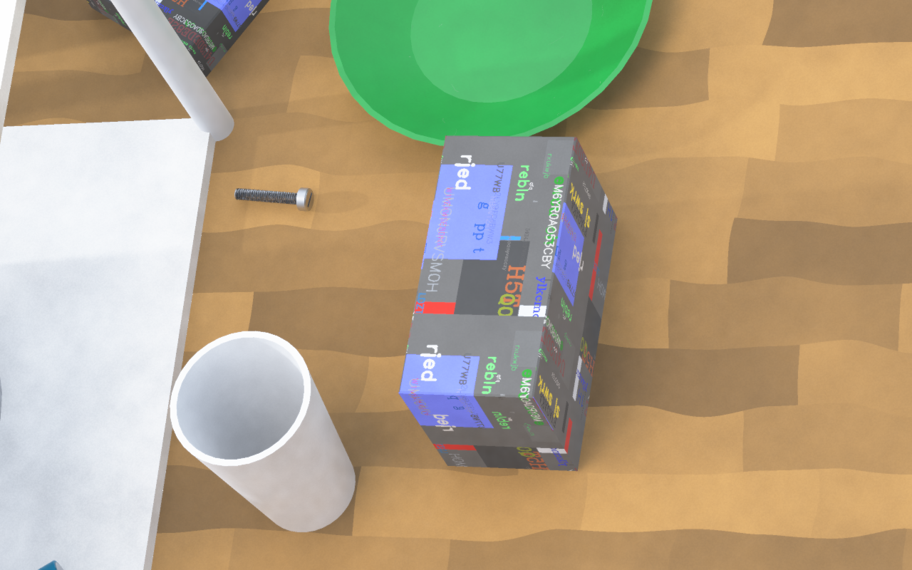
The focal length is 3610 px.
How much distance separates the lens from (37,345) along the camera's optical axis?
175.4 cm

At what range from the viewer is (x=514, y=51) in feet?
5.780

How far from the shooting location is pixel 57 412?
5.689ft

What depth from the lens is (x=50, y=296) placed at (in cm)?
176.5

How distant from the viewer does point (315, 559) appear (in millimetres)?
1671

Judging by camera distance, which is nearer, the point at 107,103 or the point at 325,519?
the point at 325,519

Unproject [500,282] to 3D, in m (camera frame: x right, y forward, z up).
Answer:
(0.020, 1.615, 0.001)

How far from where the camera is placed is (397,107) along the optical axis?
5.739 ft

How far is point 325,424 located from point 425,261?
86 millimetres

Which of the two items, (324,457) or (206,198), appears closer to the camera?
(324,457)

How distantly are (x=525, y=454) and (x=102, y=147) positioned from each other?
0.969 ft

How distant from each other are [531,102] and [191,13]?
183mm

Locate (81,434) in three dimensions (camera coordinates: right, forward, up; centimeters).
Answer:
(-17.9, 172.5, -7.2)

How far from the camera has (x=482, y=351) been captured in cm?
160.1

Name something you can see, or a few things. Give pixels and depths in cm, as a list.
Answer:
- box (509, 303): 160.9 cm
- cup (253, 415): 166.6 cm

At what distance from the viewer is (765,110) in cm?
171.3

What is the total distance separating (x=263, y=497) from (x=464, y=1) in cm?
29.5
